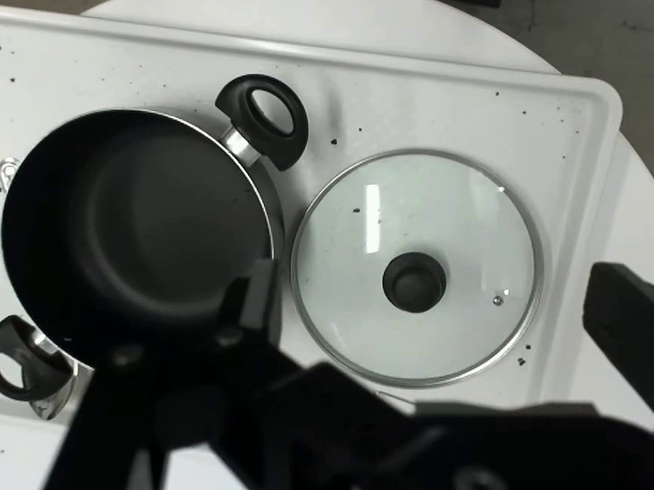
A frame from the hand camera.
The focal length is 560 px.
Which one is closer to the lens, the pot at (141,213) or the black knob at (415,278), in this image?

The black knob.

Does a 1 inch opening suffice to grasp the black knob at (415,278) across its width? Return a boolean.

False

